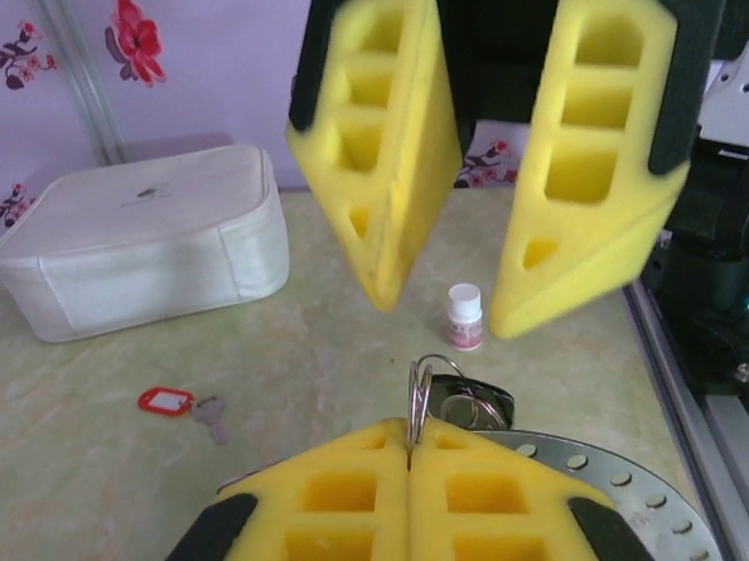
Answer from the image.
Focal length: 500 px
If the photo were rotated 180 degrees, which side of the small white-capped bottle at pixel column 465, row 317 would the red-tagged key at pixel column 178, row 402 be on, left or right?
Right

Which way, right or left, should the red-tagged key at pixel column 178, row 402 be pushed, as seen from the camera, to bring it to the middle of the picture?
Right

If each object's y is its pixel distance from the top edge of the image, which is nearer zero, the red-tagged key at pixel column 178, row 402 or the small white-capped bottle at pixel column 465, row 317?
The small white-capped bottle

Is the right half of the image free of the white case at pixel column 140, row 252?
Yes

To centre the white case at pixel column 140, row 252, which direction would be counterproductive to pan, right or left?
Right

